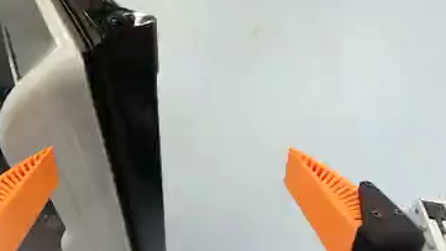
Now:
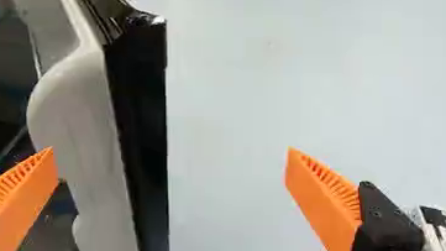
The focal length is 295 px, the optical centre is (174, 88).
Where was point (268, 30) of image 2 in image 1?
[256, 16]
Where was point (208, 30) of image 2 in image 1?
[195, 18]
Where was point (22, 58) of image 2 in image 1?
out of view
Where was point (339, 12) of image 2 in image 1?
out of view
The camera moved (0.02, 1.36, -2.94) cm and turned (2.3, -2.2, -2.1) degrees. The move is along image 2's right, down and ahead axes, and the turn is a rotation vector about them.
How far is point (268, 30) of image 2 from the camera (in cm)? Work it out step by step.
Same point in image 1: (256, 16)
Lens distortion: small
Corrected for the turn = (256, 16) rotated by (-2.3, 2.2, 2.1) degrees = (270, 31)
Disparity in x = 270 - 268 = 2 px, too small to triangulate
Estimated depth ≈ 195.2 cm
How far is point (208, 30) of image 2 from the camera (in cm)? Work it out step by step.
Same point in image 1: (195, 18)
Lens distortion: small
Corrected for the turn = (195, 18) rotated by (-2.3, 2.2, 2.1) degrees = (209, 31)
Disparity in x = 209 - 208 = 1 px, too small to triangulate
Estimated depth ≈ 195.1 cm
